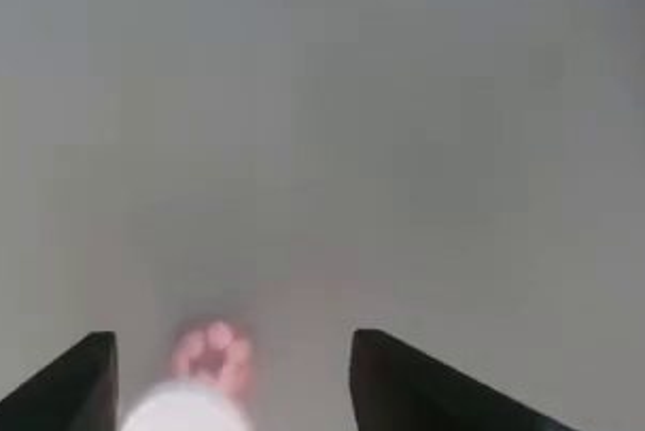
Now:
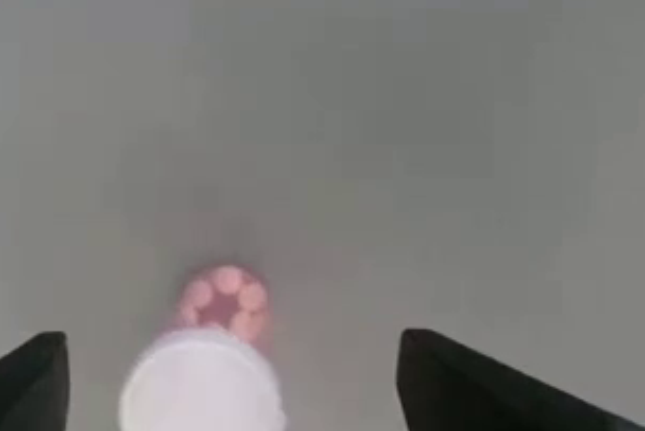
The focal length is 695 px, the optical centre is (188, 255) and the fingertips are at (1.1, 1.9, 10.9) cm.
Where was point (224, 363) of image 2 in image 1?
[209, 411]
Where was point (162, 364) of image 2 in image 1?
[154, 411]
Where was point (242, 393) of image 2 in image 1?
out of view
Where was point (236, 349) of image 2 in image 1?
[221, 399]
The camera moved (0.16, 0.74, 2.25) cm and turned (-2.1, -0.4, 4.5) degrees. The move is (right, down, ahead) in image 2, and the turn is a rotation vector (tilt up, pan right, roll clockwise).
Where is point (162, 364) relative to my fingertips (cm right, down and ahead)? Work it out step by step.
Same point in image 1: (154, 411)
Lens distortion: small
With the camera's turn undone = (154, 411) rotated by (2.1, 0.4, -4.5) degrees = (170, 386)
Shift in y = 386 - 364 = 22 px
Pixels from centre = 386 - 255 = 131 px
Depth = (focal length × move down - pixels from centre × move ahead) / shift = (695 × 0.74 - 131 × 2.25) / 22 = (514.3 - 294.75) / 22 = 219.55 / 22 = 10.0 cm
Right of the camera = (x - centre x) × depth / focal length = (162 - 188) × 10.0 / 695 = -0.4 cm
Down from the camera = (y - centre y) × depth / focal length = (364 - 255) × 10.0 / 695 = 1.6 cm
Offset = (right, down, depth) - fingertips = (-0.4, 1.6, 10.0) - (1.1, 1.9, 10.9) = (-1.5, -0.3, -0.9) cm
Between the fingers? yes
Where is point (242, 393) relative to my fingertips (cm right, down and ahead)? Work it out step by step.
Same point in image 1: out of view, so can't triangulate
Depth by eye ≈ 10.8 cm
Right of the camera = (x - centre x) × depth / focal length = (242 - 188) × 10.8 / 695 = 0.8 cm
Down from the camera = (y - centre y) × depth / focal length = (393 - 255) × 10.8 / 695 = 2.1 cm
Offset = (right, down, depth) - fingertips = (0.8, 2.1, 10.8) - (1.1, 1.9, 10.9) = (-0.3, 0.2, -0.1) cm
Between the fingers? yes
